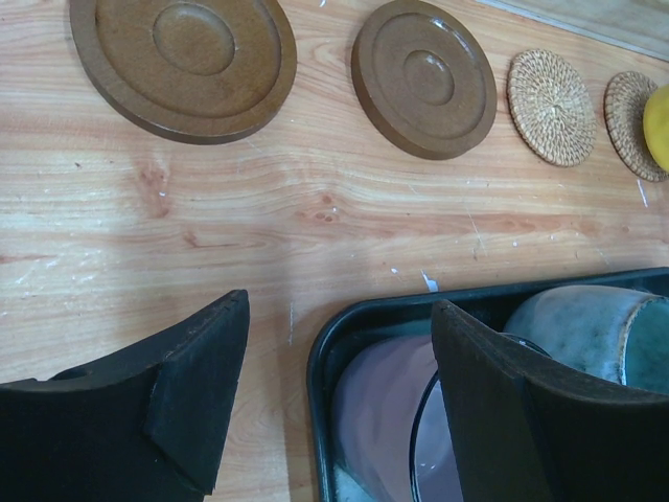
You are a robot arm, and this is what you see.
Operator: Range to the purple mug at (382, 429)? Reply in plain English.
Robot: The distance between the lens and the purple mug at (382, 429) is 6.2 inches.
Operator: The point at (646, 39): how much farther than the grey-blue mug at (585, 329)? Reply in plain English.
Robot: Along the depth axis, the point at (646, 39) lies beyond the grey-blue mug at (585, 329) by 6.9 inches.
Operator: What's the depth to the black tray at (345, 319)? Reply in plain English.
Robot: Relative to the camera, the black tray at (345, 319) sits at a depth of 8.0 inches.
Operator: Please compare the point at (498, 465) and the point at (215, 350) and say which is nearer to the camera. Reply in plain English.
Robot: In the comparison between the point at (498, 465) and the point at (215, 350), the closer to the camera is the point at (498, 465).
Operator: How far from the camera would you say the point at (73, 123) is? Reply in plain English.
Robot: The point at (73, 123) appears at a camera distance of 7.4 inches.
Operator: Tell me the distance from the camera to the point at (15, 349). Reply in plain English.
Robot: Seen from the camera, the point at (15, 349) lies at a depth of 6.6 inches.
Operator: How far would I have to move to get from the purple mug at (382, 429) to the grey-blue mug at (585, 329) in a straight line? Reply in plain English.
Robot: The distance from the purple mug at (382, 429) to the grey-blue mug at (585, 329) is 4.8 inches.
